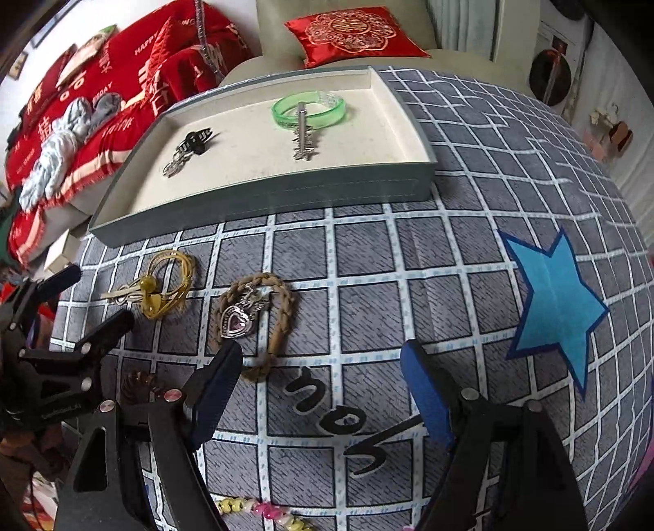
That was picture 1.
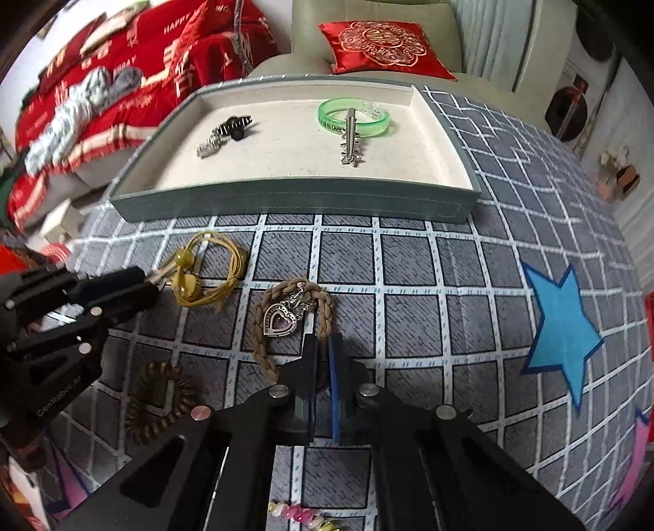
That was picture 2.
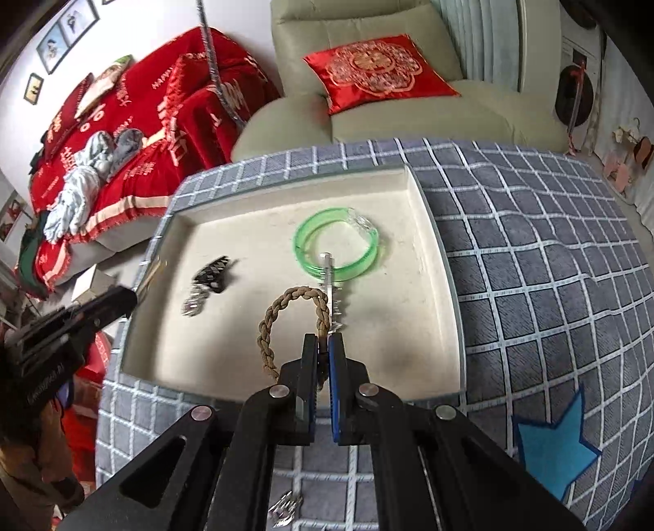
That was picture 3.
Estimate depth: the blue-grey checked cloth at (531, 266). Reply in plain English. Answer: 172 millimeters, roughly.
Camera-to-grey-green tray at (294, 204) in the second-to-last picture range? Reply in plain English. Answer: About 162 millimeters from the camera.
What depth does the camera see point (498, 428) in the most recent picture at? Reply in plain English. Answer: The camera is 121 millimeters from point (498, 428) in the most recent picture.
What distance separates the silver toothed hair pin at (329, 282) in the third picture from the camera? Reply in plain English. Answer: It's about 190 millimeters away.
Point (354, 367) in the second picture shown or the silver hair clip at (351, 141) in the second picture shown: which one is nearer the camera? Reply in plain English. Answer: Going with point (354, 367) in the second picture shown.
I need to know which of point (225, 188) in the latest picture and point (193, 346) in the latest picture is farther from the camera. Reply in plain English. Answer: Point (225, 188) in the latest picture lies farther out.
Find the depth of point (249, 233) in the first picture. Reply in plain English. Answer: Around 164 millimeters.
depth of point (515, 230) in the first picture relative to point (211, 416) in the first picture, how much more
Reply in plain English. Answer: Roughly 67 millimeters farther from the camera.
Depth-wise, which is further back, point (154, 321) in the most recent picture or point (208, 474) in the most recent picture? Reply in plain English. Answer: Point (154, 321) in the most recent picture is deeper.
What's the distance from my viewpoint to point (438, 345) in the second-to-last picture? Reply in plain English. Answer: About 127 millimeters.
